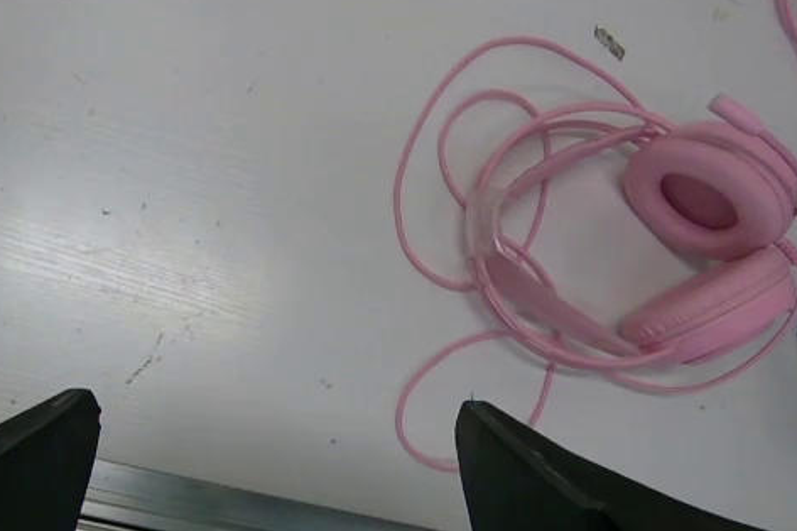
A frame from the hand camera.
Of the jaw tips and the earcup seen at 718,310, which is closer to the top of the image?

The earcup seen at 718,310 is nearer the top of the image than the jaw tips.

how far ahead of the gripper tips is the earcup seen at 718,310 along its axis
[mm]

188 mm.

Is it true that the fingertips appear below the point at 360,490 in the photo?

No.

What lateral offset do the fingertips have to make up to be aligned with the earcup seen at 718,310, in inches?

Roughly 10.3 in to the right for the earcup seen at 718,310.

